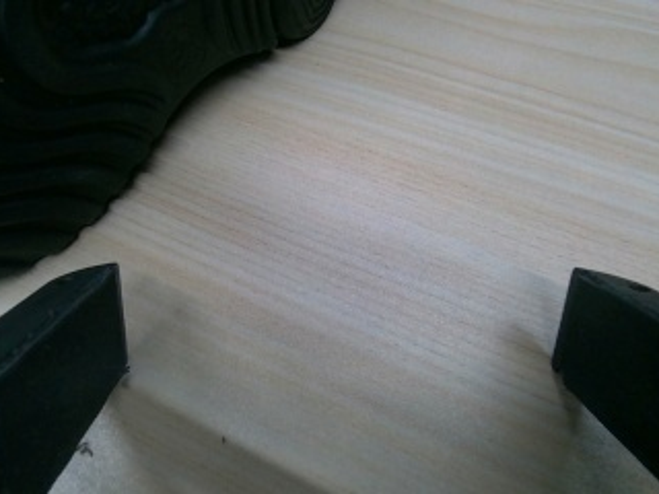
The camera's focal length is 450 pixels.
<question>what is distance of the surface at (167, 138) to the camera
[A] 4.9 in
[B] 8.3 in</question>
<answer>[A] 4.9 in</answer>
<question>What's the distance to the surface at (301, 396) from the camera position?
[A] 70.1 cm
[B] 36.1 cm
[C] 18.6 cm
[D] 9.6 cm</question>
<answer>[D] 9.6 cm</answer>
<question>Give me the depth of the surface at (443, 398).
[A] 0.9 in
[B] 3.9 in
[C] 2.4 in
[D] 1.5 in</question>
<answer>[B] 3.9 in</answer>
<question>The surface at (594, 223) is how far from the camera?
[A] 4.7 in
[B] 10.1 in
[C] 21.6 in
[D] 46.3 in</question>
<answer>[A] 4.7 in</answer>
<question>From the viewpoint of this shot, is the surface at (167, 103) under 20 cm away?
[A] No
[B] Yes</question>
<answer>[B] Yes</answer>
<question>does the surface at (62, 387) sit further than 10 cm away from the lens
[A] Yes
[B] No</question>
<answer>[B] No</answer>
